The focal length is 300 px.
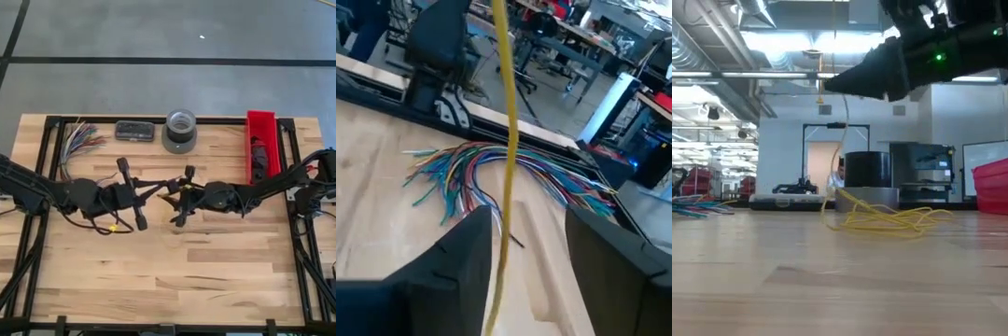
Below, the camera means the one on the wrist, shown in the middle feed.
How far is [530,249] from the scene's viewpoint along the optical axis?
0.360 meters

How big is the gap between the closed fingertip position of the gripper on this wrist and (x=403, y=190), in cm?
26.5

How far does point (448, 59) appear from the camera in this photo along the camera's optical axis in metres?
0.426

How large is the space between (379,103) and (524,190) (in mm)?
256

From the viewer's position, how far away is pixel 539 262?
1.144 ft

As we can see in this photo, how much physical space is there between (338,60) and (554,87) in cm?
421.7

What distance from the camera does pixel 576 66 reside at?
4557mm

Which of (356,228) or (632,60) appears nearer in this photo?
(356,228)

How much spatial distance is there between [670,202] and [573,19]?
2848mm

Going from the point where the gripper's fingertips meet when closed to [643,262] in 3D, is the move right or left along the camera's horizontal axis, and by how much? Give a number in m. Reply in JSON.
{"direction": "right", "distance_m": 0.021}

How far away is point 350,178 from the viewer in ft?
1.056

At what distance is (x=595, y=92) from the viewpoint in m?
4.854

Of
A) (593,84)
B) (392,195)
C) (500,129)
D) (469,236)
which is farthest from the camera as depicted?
(593,84)

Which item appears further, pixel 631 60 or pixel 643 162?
pixel 631 60

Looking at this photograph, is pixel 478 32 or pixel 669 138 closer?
pixel 478 32

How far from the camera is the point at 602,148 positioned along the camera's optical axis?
86.80 inches

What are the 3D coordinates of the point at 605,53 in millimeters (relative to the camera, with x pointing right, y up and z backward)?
(1334, 1507, -3993)

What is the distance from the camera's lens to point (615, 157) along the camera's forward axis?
216.2 cm

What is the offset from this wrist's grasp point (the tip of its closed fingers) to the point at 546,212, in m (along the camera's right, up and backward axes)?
(0.052, -0.046, -0.331)

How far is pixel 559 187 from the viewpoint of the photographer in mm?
506

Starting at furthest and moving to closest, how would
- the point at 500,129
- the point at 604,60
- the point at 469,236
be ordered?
the point at 604,60 → the point at 500,129 → the point at 469,236

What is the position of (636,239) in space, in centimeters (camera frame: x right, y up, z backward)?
(3.4, -1.8, -7.7)

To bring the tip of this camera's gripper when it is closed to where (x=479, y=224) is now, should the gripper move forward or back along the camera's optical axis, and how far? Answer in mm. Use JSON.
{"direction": "back", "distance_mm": 25}

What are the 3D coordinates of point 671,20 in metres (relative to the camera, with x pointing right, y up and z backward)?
(2.291, 2.022, -4.132)

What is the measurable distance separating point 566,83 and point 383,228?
15.391 ft

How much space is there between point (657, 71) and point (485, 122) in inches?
141.98

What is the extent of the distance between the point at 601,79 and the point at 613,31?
2.276ft
